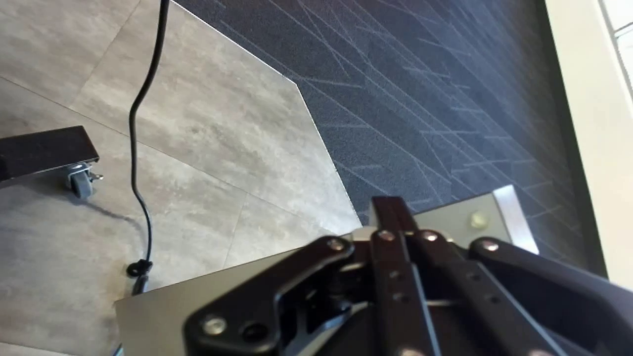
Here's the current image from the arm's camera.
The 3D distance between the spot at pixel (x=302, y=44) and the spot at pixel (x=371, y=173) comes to 55.8 cm.
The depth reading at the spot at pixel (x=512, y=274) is 11.0 cm.
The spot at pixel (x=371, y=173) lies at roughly 141.6 cm from the camera.
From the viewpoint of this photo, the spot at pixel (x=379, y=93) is 160.4 cm away.
